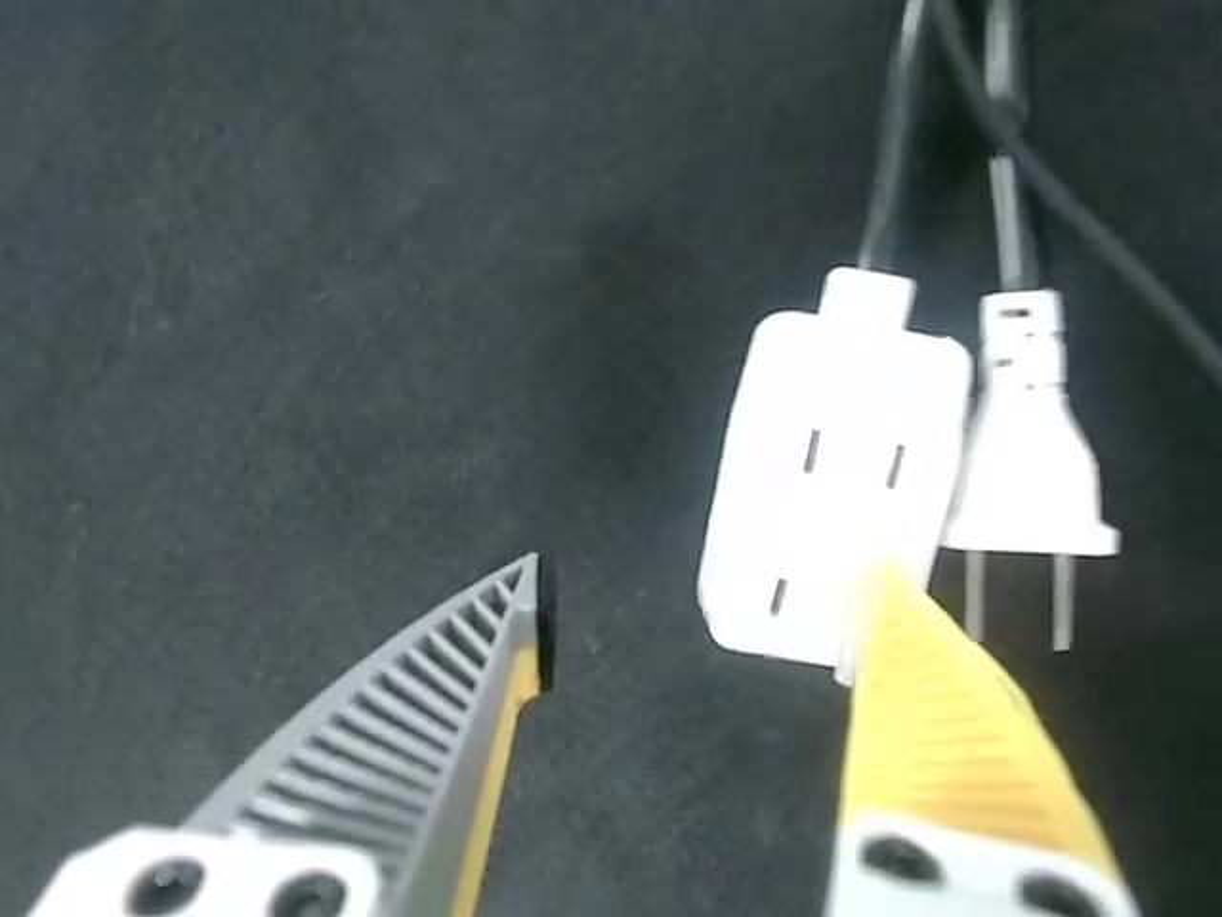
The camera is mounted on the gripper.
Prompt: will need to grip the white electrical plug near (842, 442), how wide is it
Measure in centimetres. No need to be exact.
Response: ~3 cm

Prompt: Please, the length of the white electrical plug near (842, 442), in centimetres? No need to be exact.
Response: ~5 cm

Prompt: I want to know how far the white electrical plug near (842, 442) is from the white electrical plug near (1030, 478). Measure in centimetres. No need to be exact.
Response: ~3 cm

